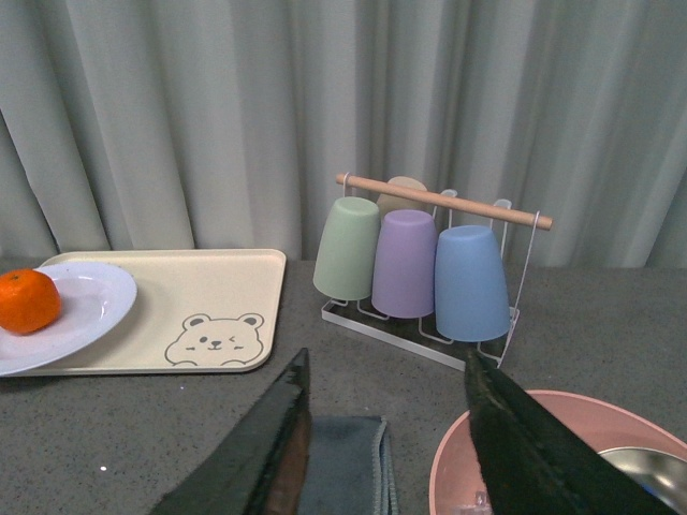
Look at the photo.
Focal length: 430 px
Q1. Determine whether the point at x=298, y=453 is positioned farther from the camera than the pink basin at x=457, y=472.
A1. no

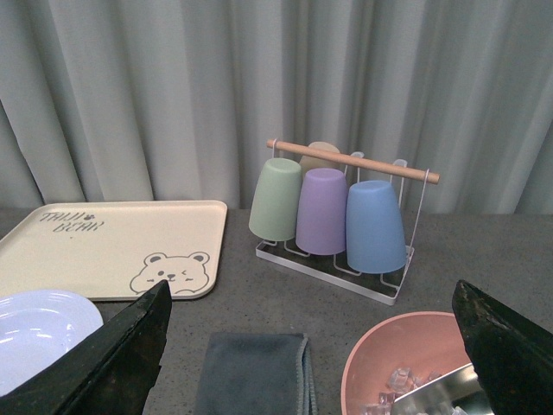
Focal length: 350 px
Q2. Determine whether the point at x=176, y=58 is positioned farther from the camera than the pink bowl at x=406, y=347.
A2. yes

